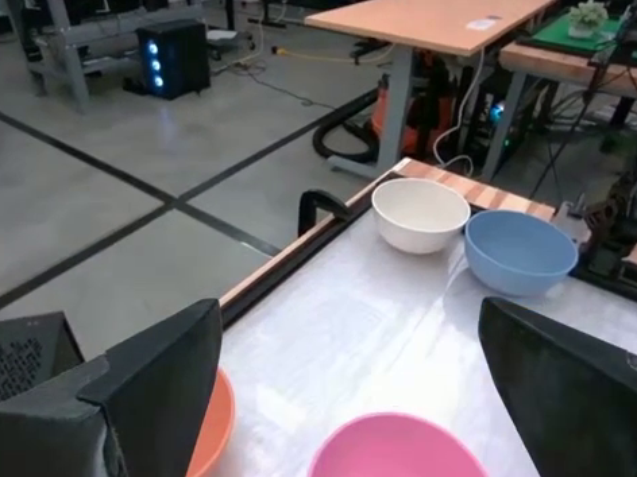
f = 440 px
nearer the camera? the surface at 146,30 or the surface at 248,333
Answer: surface at 248,333
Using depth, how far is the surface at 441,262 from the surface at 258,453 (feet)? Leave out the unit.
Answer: 1.3
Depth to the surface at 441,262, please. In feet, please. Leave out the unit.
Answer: 2.2
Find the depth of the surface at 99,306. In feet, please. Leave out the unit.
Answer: 4.8
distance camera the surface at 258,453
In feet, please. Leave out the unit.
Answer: 1.4
